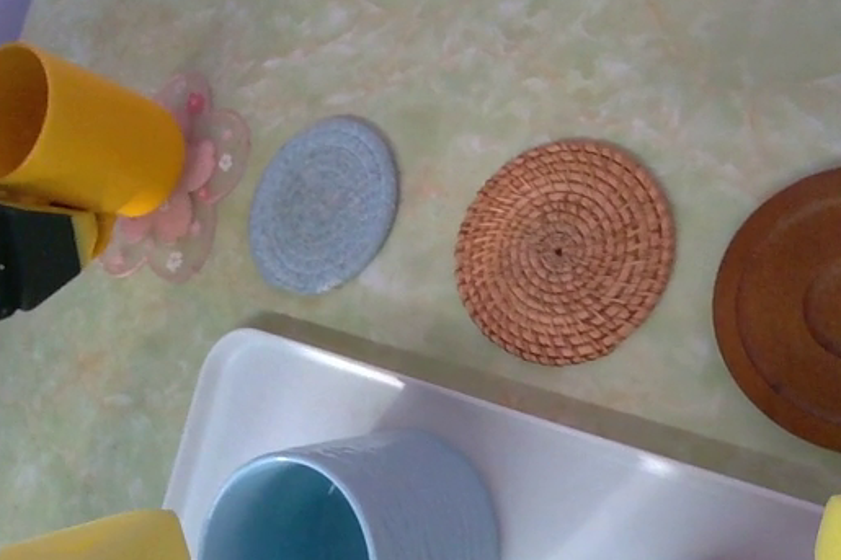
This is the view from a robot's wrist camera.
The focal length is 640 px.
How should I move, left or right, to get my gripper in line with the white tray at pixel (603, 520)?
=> right
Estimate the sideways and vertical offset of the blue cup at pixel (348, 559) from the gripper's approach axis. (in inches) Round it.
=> 3 to the left; 7 down
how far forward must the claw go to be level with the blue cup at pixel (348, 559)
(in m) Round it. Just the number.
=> 0.16
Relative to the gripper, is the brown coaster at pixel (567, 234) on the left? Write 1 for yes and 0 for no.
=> 0
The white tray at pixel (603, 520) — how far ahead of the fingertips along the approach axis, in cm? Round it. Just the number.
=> 13
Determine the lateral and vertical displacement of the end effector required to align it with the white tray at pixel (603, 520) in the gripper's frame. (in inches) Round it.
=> 2 to the right; 5 down
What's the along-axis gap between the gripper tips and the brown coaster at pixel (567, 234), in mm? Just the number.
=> 212
